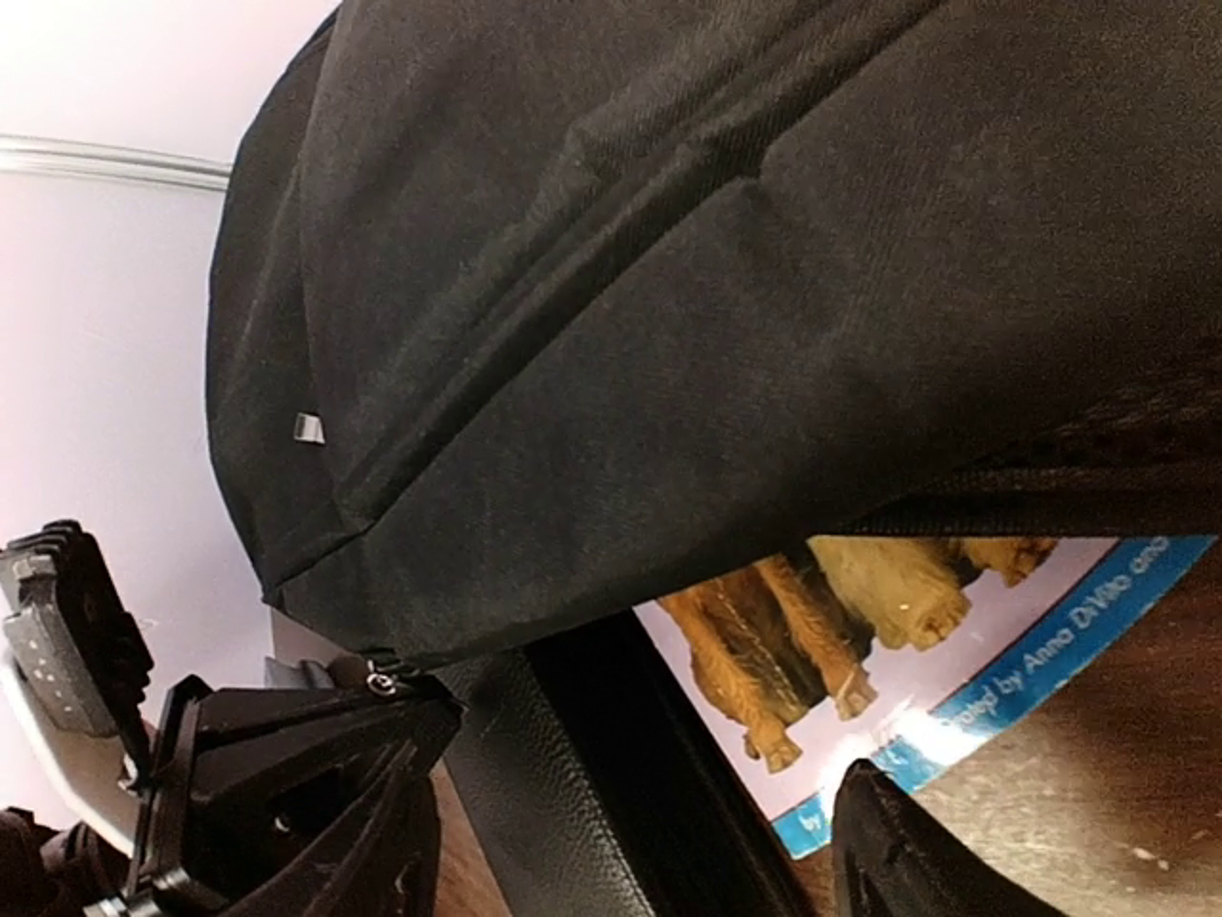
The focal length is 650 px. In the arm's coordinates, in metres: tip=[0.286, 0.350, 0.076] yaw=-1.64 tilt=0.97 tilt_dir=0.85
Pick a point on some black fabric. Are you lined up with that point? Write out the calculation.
Black fabric: pixel (634, 291)
Where the gripper would land if lowered vertically: (827, 720)
Gap right in the image ≈ 0.012 m (measured parallel to the ground, though from here the point appears left of the landing spot)
Gap up in the image ≈ 0.076 m
Image right, in the arm's axes = (cos(yaw), sin(yaw)) = (cos(-1.64), sin(-1.64)) = (-0.069, -0.998)
Image up, in the arm's axes = (-sin(yaw), cos(yaw)) = (0.998, -0.069)
Move = gap right · image right + gap up · image up = 0.012 · (-0.069, -0.998) + 0.076 · (0.998, -0.069) = (0.075, -0.017) m
Goal = tip + move = (0.286, 0.350) + (0.075, -0.017) = (0.361, 0.333) m
Length of the move = √(0.075² + (-0.017)²) = 0.077 m
Lined up (within 0.02 m)? 0.077 ≥ 0.02, so no
